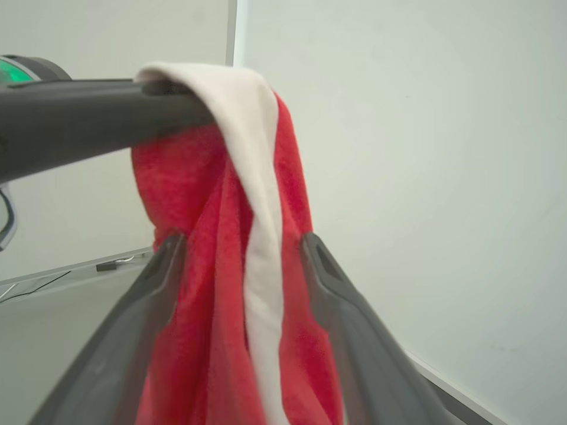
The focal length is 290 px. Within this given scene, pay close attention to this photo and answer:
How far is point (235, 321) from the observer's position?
3.79 inches

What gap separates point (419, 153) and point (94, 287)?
0.863 metres

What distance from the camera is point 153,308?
7.8 centimetres

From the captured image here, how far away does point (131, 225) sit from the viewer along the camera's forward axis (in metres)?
0.863

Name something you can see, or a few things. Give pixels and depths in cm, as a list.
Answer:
- red clothing [205, 235]: 10.6 cm

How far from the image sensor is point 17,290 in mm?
675

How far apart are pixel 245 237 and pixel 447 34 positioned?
2.083 ft

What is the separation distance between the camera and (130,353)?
0.063 metres

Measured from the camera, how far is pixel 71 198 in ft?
2.415

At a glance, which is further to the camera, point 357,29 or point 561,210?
point 357,29

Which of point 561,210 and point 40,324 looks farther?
point 40,324

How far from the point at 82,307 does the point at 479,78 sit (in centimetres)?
96.6

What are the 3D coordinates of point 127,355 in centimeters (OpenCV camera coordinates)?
(-3.7, 3.4, 6.2)

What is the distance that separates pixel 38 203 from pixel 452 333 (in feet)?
3.349

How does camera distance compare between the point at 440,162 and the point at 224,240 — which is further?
the point at 440,162

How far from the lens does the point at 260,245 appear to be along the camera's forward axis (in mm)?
101

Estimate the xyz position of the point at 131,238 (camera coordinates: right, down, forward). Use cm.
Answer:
(-48.2, 8.1, 87.4)

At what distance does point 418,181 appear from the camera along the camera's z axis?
62.6 cm
